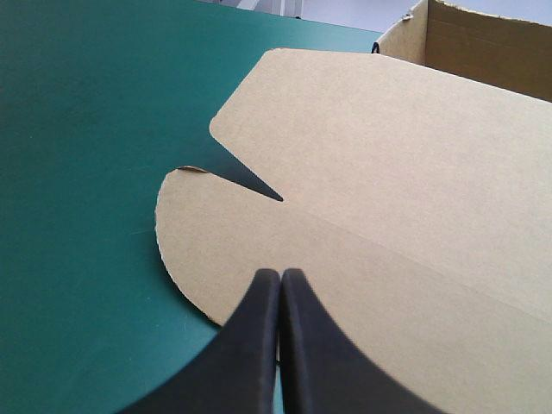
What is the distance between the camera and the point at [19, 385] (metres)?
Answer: 0.246 metres
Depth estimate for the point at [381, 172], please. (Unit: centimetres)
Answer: 29.0 centimetres
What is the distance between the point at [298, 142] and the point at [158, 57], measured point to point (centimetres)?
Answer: 33.3 centimetres
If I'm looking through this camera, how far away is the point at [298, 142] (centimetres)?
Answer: 32.3 centimetres
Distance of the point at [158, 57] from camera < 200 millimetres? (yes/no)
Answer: no
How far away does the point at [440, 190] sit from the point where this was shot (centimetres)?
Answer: 27.2 centimetres
